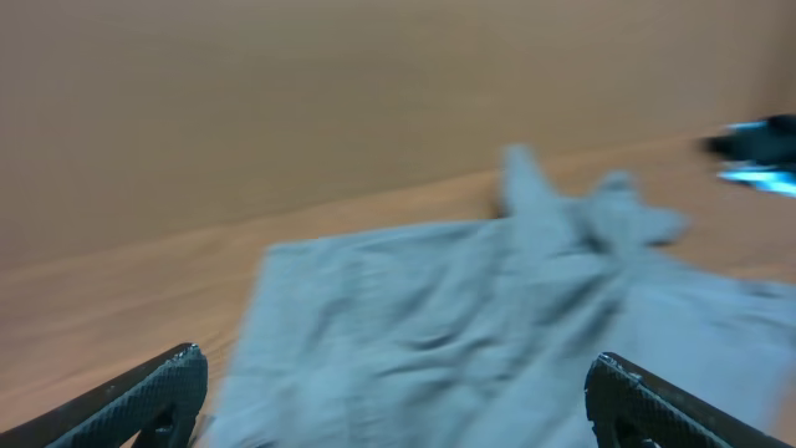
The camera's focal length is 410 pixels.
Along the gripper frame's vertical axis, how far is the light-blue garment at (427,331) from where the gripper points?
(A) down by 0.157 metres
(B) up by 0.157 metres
A

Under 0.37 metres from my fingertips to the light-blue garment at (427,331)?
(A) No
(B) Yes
B

